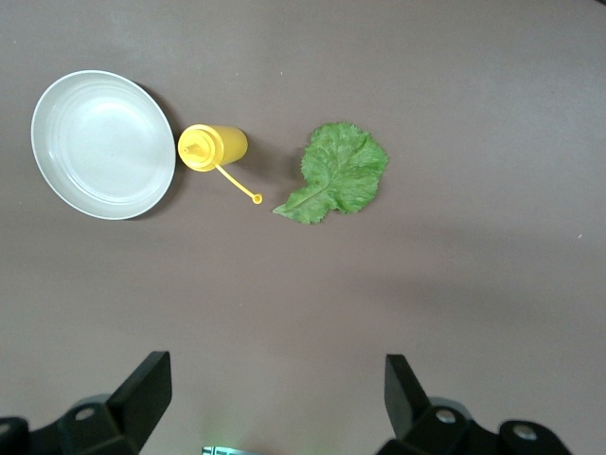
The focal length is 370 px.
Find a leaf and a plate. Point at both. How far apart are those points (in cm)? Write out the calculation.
Leaf: at (344, 161), depth ≈ 49.9 cm
Plate: at (101, 136), depth ≈ 50.8 cm
Gap in the image plane ≈ 33.9 cm
Depth gap = 50.8 - 49.9 = 0.9 cm
Straight-line distance = √(gap in the image plane² + depth gap²) = √(33.9² + 0.9²) = 33.9 cm
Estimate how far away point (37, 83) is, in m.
0.499
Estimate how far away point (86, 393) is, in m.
0.639
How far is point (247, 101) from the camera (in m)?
0.494
